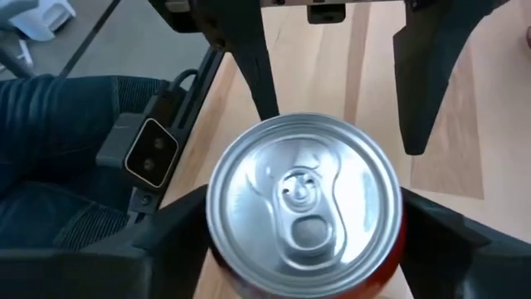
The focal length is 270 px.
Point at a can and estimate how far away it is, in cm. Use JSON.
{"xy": [304, 218], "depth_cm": 7.3}
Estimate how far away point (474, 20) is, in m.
0.113
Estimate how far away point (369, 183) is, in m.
0.076
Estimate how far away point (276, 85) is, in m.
0.253
